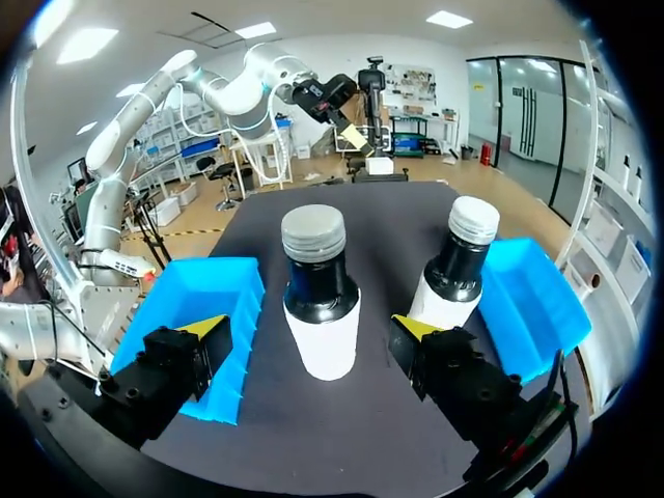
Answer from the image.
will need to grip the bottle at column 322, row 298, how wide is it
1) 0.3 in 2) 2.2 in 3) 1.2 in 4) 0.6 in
2) 2.2 in
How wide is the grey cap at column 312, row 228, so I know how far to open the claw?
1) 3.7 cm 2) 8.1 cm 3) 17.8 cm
1) 3.7 cm
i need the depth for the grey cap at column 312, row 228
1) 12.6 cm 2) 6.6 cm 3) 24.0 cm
1) 12.6 cm
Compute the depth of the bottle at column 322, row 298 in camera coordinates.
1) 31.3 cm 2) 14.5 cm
2) 14.5 cm
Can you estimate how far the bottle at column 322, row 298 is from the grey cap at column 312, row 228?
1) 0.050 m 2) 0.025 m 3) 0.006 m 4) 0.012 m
1) 0.050 m
